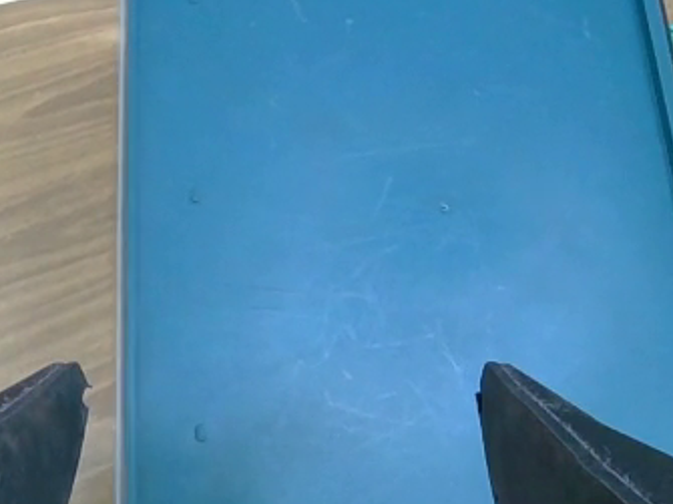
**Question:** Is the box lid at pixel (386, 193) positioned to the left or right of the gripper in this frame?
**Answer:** Right.

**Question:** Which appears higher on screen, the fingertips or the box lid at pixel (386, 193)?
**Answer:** The box lid at pixel (386, 193).

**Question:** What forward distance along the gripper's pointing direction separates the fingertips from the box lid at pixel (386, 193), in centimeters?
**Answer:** 12.9 centimeters.

